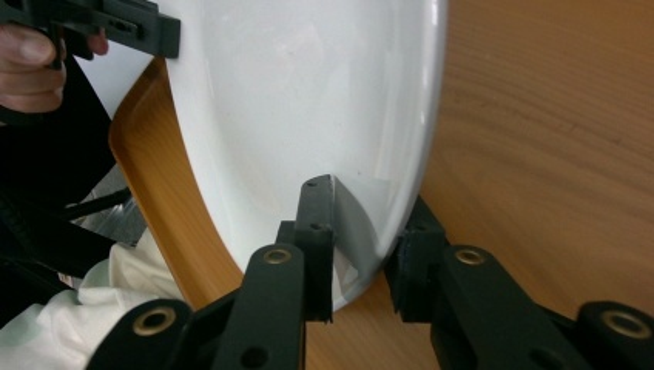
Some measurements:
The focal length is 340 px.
Give the depth of the spot at x=645, y=116 relative to the camera.
(A) 12 centimeters
(B) 23 centimeters
(C) 3 centimeters
(D) 6 centimeters
A
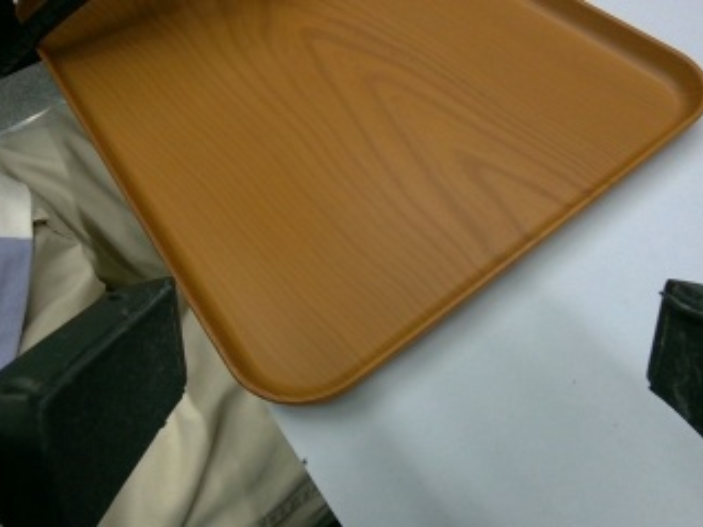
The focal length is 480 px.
Give the depth of the spot at x=341, y=486 relative to the camera.
(A) 11 centimeters
(B) 17 centimeters
B
